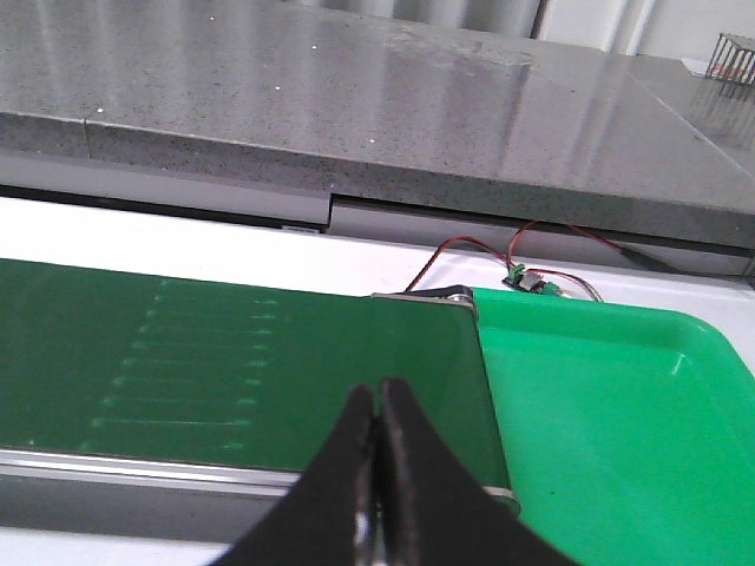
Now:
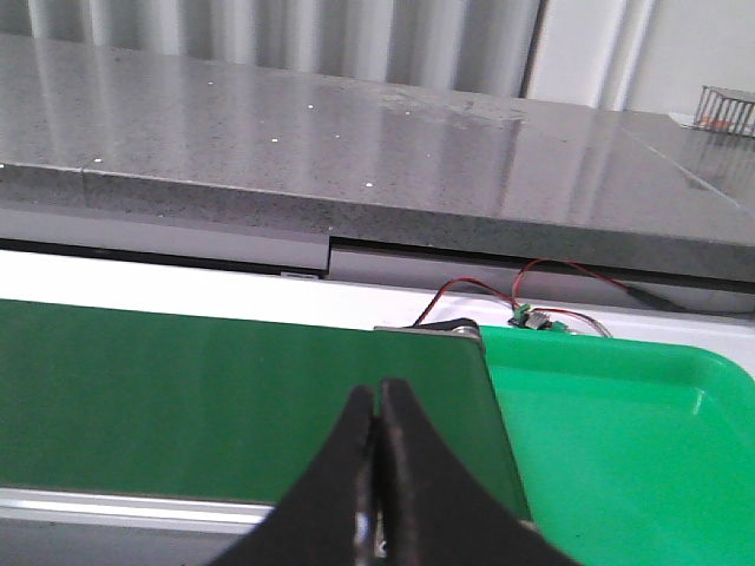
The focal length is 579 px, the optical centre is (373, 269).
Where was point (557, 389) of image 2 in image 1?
[544, 350]
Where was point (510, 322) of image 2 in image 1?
[504, 281]
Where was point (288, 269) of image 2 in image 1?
[289, 222]
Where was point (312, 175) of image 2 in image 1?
[314, 128]
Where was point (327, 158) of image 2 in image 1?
[330, 109]
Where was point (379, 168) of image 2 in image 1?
[382, 121]
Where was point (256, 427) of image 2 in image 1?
[259, 392]
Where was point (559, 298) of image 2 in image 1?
[554, 257]
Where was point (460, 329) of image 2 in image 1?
[455, 297]
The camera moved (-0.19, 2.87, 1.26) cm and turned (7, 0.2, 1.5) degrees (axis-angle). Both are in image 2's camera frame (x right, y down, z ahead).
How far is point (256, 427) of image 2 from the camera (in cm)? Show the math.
Match in image 1: (259, 392)
Lens distortion: small
Corrected for the turn = (259, 392) rotated by (-7, -0.2, -1.5) degrees = (257, 472)
Disparity in y = 472 - 427 = 45 px
Pixels from centre = 472 - 269 = 203 px
Depth = (focal length * move down - pixels from centre * move ahead) / disparity = (579 * 2.87 - 203 * 1.26) / 45 = (1661.73 - 255.78) / 45 = 1405.95 / 45 = 31.2 cm
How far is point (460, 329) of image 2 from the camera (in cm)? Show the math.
Match in image 1: (455, 297)
Lens distortion: small
Corrected for the turn = (455, 297) rotated by (-7, -0.2, -1.5) degrees = (456, 366)
Disparity in y = 366 - 329 = 37 px
Pixels from centre = 366 - 269 = 97 px
Depth = (focal length * move down - pixels from centre * move ahead) / disparity = (579 * 2.87 - 97 * 1.26) / 37 = (1661.73 - 122.22) / 37 = 1539.51 / 37 = 41.6 cm
